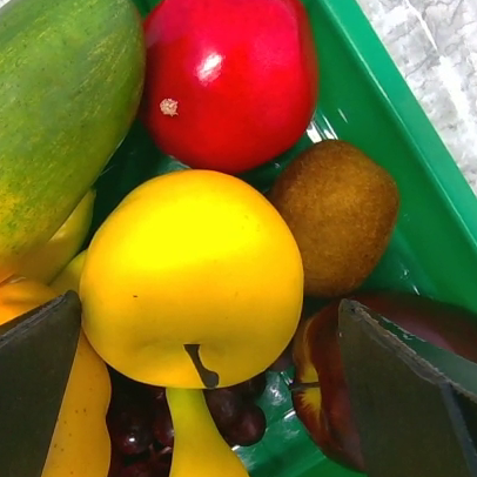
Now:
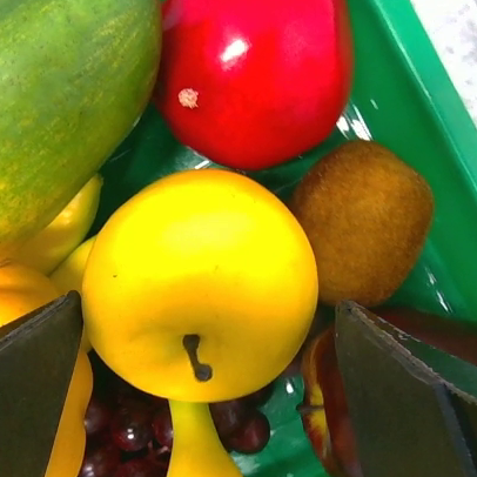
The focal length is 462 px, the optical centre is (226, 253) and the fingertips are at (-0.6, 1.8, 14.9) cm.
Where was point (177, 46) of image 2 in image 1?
[159, 61]
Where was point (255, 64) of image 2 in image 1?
[229, 73]
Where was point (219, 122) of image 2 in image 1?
[198, 128]
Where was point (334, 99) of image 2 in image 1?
[303, 105]
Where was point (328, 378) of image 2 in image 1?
[323, 357]
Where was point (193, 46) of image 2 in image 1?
[173, 60]
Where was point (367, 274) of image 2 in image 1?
[339, 262]
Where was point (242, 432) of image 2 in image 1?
[240, 424]
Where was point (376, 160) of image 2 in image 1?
[348, 157]
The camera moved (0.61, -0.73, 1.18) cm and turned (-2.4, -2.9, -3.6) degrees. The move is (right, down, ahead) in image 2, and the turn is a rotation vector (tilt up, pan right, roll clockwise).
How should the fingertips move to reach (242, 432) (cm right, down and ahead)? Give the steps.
Same point in image 1: (240, 424)
Lens distortion: small
With the camera's turn undone = (240, 424) rotated by (2.4, 2.9, 3.6) degrees = (253, 404)
Disparity in y = 404 − 432 = -28 px
Pixels from centre = 404 − 253 = 151 px
Depth = (focal length × move down − pixels from centre × move ahead) ÷ disparity = (462 × (-0.73) − 151 × 1.18) ÷ (-28) = (-337.26 − 178.18) ÷ (-28) = -515.44 ÷ (-28) = 18.4 cm
Right of the camera = (x − centre x) × depth ÷ focal length = (242 − 226) × 18.4 ÷ 462 = 0.6 cm
Down from the camera = (y − centre y) × depth ÷ focal length = (432 − 253) × 18.4 ÷ 462 = 7.1 cm
Offset = (right, down, depth) − fingertips = (0.6, 7.1, 18.4) − (-0.6, 1.8, 14.9) = (1.2, 5.3, 3.5) cm
Between the fingers? no
